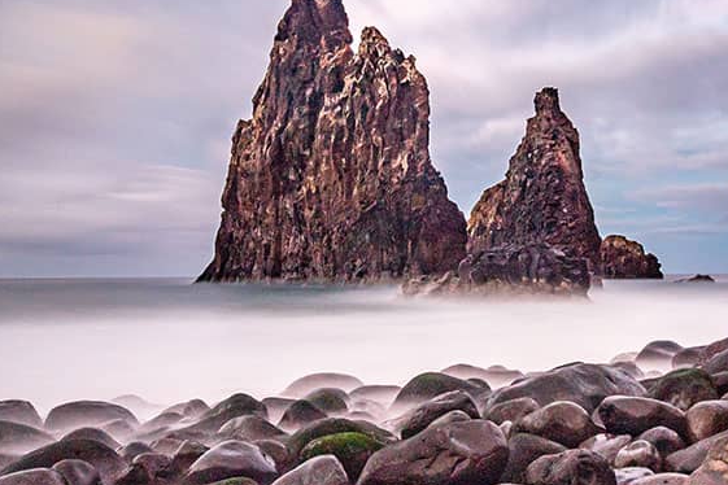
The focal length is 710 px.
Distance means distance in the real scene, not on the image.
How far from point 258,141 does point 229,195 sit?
25.2ft

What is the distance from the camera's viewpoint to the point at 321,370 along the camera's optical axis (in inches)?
511

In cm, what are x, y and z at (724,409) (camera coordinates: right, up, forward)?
(260, -120, 486)

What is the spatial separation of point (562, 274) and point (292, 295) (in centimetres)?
2085

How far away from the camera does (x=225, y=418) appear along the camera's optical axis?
7.19m

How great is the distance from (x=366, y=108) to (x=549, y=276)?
39.0 metres

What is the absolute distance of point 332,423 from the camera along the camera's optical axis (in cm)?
571

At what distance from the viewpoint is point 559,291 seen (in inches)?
1013

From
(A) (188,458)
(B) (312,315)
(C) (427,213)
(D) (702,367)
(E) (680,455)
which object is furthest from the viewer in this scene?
(C) (427,213)

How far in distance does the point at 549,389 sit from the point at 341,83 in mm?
62667

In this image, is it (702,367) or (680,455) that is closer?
(680,455)

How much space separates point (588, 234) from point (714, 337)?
99.4 ft

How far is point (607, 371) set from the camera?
7056mm

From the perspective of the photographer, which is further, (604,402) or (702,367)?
(702,367)

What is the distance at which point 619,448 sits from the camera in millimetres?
4737

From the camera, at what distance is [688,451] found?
454 cm

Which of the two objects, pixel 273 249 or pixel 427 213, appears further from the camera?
pixel 273 249

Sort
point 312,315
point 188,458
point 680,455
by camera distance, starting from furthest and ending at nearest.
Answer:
point 312,315, point 188,458, point 680,455

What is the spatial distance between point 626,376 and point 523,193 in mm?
39423

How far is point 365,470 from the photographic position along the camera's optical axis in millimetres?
4475

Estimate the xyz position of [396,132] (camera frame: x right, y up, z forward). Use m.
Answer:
(3.00, 9.39, 59.87)

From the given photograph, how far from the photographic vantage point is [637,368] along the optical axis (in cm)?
918

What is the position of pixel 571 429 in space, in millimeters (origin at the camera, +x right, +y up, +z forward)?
(1532, -1360, 5117)
